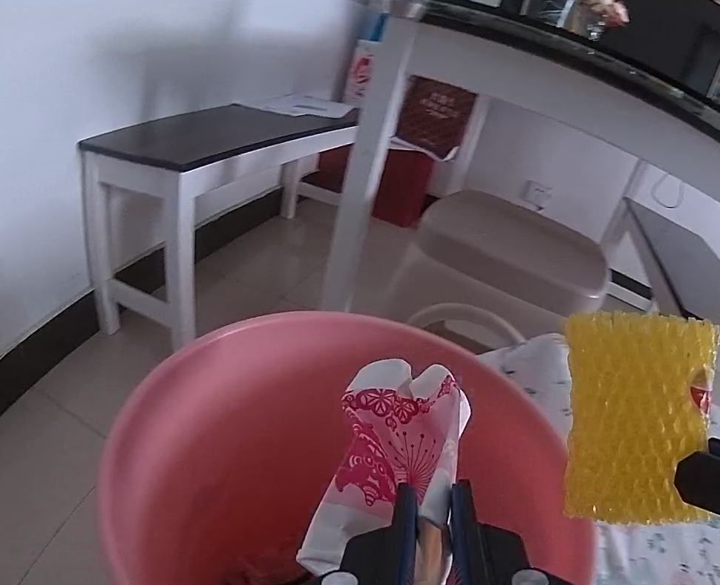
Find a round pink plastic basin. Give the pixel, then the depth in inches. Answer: 179,441, 8.7 in
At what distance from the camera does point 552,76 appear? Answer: 20.0 in.
